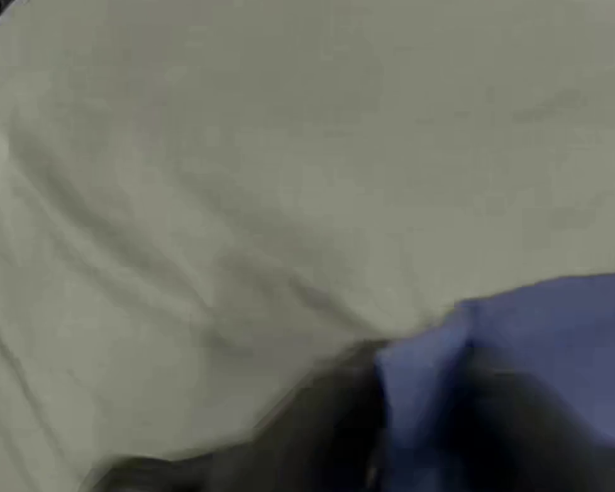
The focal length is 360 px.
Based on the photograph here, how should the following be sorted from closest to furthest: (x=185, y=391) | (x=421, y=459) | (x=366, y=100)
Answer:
1. (x=421, y=459)
2. (x=185, y=391)
3. (x=366, y=100)

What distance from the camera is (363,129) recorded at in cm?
14.4

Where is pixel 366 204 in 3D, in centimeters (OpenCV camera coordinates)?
(2.2, -1.5, 13.1)

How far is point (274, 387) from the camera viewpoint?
0.12m

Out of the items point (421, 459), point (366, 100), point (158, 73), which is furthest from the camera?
point (158, 73)

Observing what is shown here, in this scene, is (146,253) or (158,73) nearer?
(146,253)

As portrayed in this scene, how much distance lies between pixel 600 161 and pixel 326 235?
0.12 m

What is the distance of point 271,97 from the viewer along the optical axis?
0.540 feet

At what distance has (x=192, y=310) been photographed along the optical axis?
0.14m

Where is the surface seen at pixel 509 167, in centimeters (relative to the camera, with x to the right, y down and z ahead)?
(7.7, -2.9, 12.0)

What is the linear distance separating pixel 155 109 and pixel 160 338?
0.404 ft

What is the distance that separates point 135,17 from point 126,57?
0.218 feet

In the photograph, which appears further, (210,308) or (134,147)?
(134,147)

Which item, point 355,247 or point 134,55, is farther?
point 134,55

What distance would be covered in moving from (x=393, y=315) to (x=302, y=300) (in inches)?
1.24

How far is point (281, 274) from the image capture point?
0.13 m

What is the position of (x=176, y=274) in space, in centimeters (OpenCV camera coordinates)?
(-5.3, 1.2, 14.2)

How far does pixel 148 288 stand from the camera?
0.472ft

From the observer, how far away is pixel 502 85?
13.4 cm

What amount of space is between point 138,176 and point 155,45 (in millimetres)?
116

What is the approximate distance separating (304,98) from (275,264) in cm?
7.9

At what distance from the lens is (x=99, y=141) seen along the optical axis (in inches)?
7.46

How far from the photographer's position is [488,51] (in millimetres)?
144
